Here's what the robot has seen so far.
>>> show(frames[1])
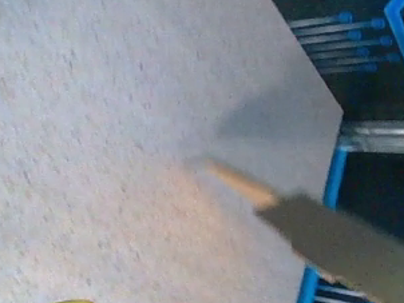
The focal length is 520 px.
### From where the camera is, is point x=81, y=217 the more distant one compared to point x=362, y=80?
no

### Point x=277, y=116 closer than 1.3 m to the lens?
yes

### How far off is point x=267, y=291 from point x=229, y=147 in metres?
0.217 m

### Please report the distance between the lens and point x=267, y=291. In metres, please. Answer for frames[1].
0.697 m

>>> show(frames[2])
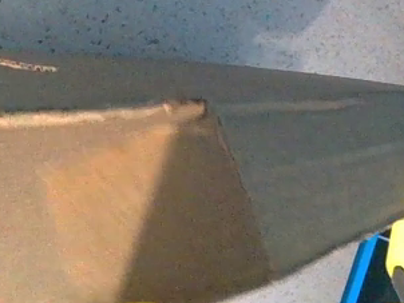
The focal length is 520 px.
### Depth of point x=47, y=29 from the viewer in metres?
0.286 m

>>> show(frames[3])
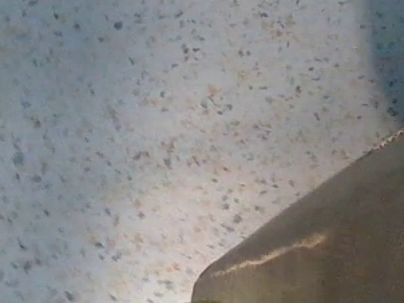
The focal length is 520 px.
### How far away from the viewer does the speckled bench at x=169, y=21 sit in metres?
0.211 m

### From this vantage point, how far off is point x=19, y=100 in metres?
0.201 m

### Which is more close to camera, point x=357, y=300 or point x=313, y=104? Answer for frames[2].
point x=313, y=104

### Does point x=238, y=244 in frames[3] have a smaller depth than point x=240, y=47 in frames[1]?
yes

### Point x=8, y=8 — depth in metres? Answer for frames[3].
0.202 m

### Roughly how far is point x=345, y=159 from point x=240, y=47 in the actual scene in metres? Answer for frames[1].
0.380 m

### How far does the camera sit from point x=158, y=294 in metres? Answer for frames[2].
0.101 m

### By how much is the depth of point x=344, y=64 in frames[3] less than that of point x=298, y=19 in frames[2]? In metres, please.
0.212 m

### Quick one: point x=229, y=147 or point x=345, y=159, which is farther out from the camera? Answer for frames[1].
point x=345, y=159

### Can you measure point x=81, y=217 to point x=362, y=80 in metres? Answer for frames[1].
0.507 m

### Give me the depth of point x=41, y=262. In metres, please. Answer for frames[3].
0.200 m

